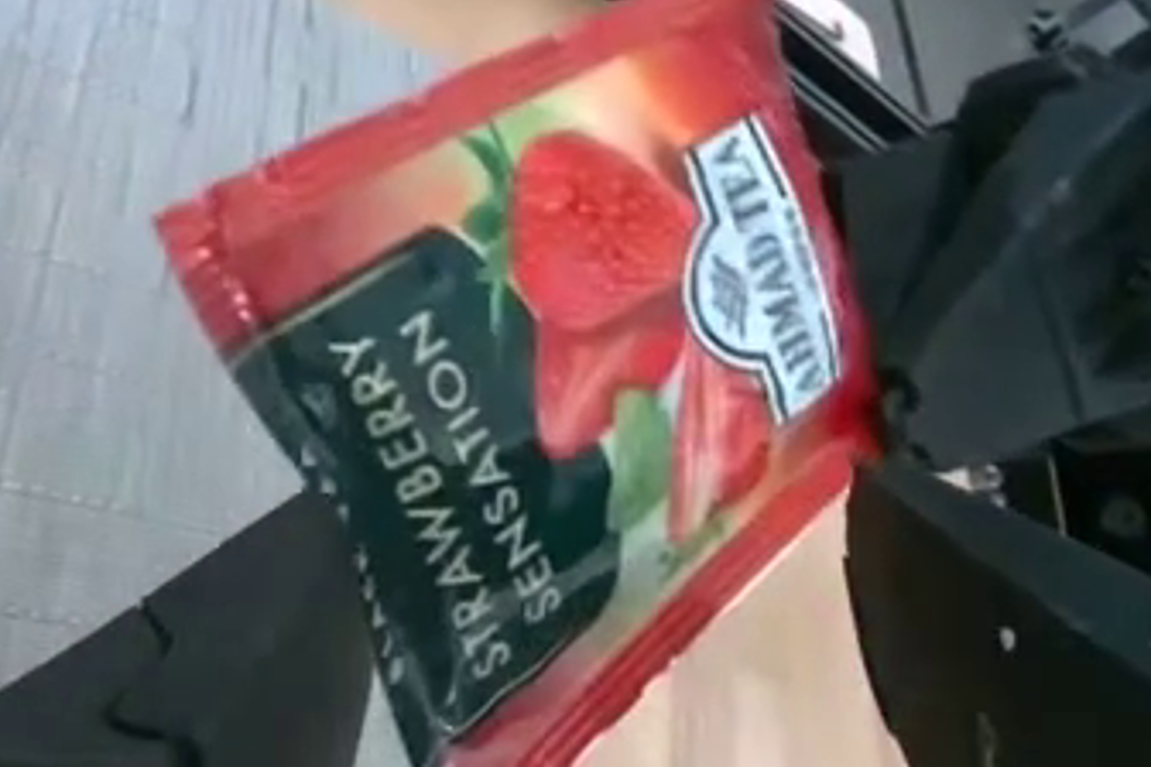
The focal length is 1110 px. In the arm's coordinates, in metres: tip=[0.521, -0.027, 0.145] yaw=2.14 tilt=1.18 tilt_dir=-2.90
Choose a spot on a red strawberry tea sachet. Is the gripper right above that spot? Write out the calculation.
Red strawberry tea sachet: pixel (546, 392)
Going straight down, the gripper lands at: (603, 493)
Gap right in the picture ~ -0.010 m
Gap up in the picture ~ 0.004 m
Picture right, in the arm's axes = (cos(yaw), sin(yaw)) = (cos(2.14), sin(2.14)) = (-0.539, 0.842)
Picture up, in the arm's axes = (-sin(yaw), cos(yaw)) = (-0.842, -0.539)
Move = gap right * picture right + gap up * picture up = -0.010 * (-0.539, 0.842) + 0.004 * (-0.842, -0.539) = (0.002, -0.011) m
New position = tip + move = (0.521, -0.027) + (0.002, -0.011) = (0.523, -0.038) m
Distance to move = sqrt(0.002**2 + (-0.011)**2) = 0.011 m
Lined up (within 0.02 m)? 0.011 < 0.02, so yes
